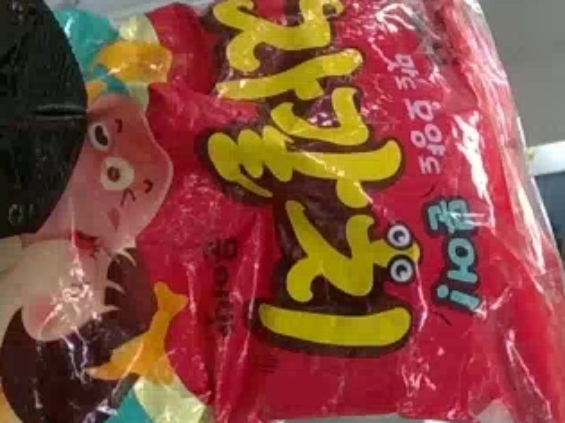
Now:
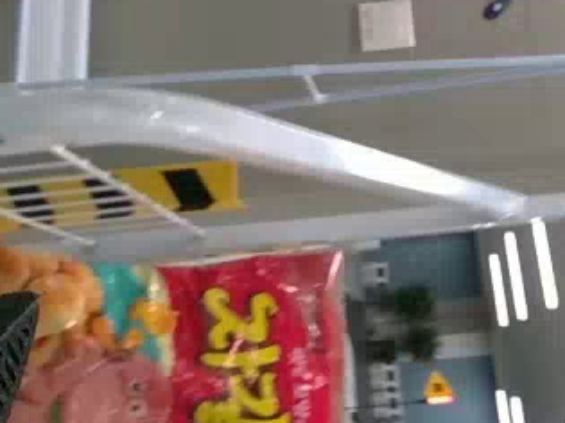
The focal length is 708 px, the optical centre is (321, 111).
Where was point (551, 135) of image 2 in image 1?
out of view
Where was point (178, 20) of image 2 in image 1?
out of view
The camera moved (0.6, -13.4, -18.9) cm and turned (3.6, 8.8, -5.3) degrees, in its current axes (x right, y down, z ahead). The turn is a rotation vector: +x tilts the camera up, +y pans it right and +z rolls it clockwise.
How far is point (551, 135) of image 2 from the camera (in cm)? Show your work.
Match in image 1: out of view, so can't triangulate
Depth by eye ~ 148.8 cm
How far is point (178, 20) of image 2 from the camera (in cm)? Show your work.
Match in image 1: out of view, so can't triangulate
Depth by eye ~ 172.2 cm
